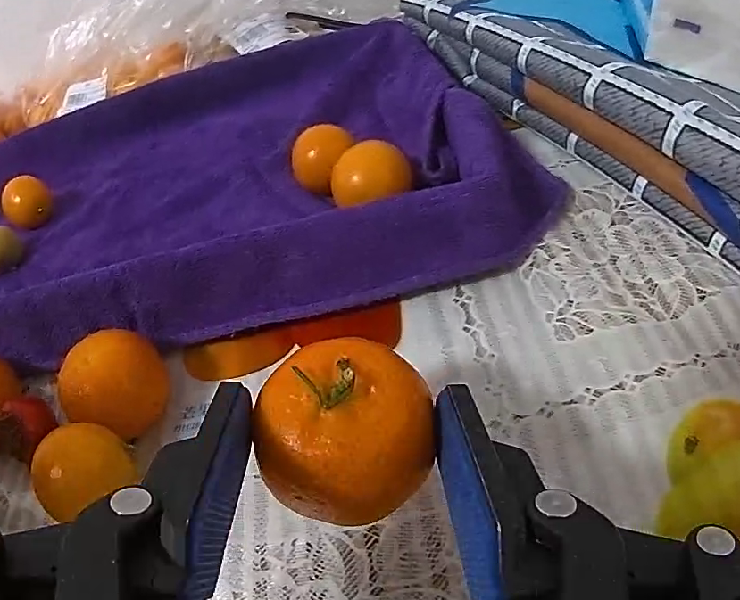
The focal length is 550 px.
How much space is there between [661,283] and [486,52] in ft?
0.492

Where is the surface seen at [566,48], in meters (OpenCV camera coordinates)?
(0.089, -0.110, 0.216)

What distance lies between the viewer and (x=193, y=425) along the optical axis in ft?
0.576

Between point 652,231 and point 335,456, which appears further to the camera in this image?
point 652,231

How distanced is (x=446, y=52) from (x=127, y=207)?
20.1 cm

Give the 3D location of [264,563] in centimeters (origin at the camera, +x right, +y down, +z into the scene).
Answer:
(-2.8, 7.3, 13.7)

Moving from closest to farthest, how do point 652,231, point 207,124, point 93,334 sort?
point 93,334
point 652,231
point 207,124

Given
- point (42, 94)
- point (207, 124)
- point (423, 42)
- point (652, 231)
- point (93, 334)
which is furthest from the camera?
point (42, 94)

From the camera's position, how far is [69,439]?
5.60 inches

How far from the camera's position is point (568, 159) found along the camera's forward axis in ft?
0.784

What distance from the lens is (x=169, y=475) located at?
85 mm

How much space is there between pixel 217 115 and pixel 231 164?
7.2cm

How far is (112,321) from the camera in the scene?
0.614 ft

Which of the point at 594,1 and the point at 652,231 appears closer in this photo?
the point at 652,231

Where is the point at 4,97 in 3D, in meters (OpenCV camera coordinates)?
(-0.361, -0.195, 0.430)

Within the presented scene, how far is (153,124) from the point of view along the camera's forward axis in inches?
13.16

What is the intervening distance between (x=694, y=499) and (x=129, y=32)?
486 mm

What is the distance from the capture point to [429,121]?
22.5 centimetres

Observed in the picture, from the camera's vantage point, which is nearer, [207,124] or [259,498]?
[259,498]

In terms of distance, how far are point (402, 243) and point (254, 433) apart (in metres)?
0.091

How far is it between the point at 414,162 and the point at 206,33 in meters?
0.254

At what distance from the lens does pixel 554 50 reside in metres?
0.216

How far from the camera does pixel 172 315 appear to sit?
0.189m
